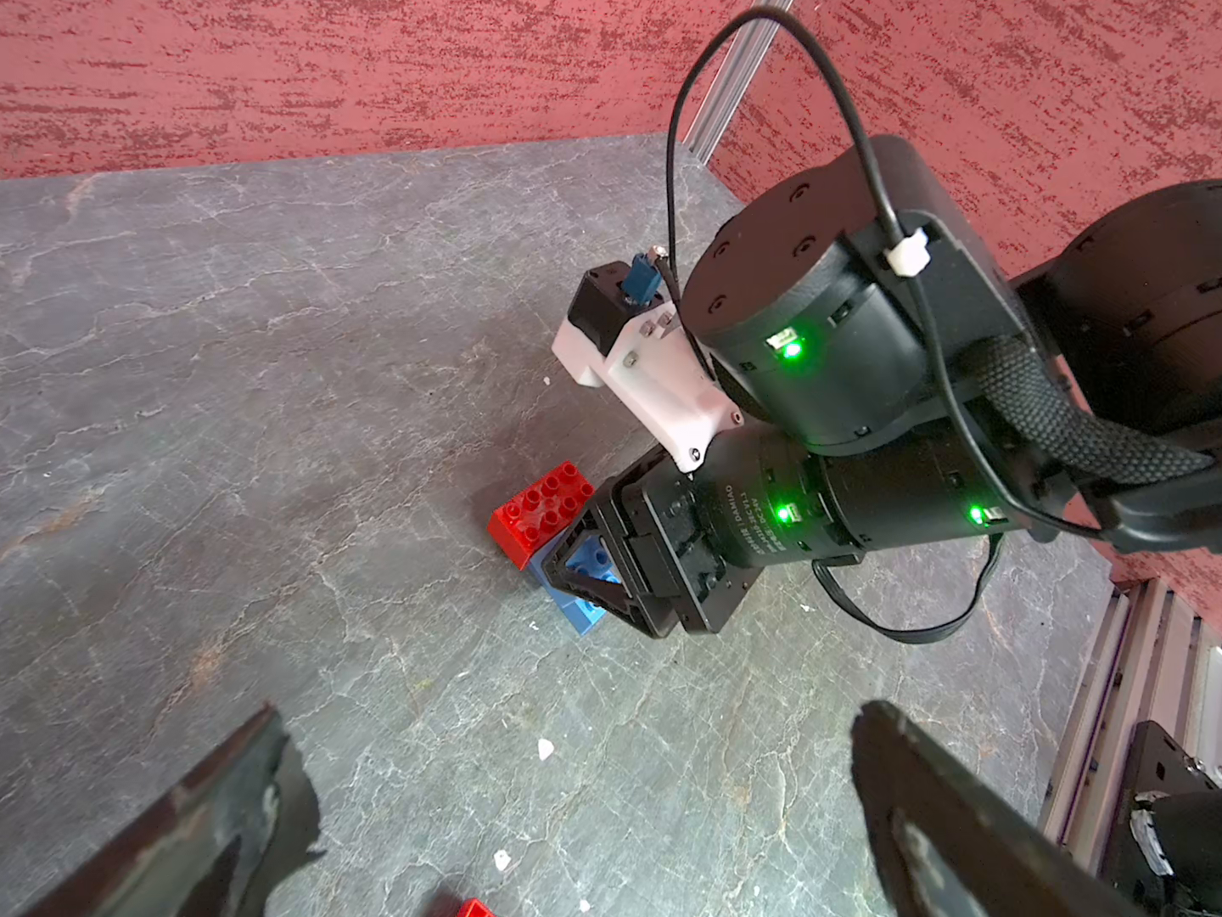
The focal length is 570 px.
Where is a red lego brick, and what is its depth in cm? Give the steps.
Pixel: (542, 510)
Edges: (502, 547), (578, 471)
Size in pixels = sqrt((578 - 502)**2 + (547 - 471)**2) = 107 px
True size ~ 6.3 cm
Depth = focal length * true size / size in pixels = 570 * 6.3 / 107 = 33.6 cm
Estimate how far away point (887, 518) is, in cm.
19.0
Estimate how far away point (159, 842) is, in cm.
6.7
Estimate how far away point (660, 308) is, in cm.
25.2
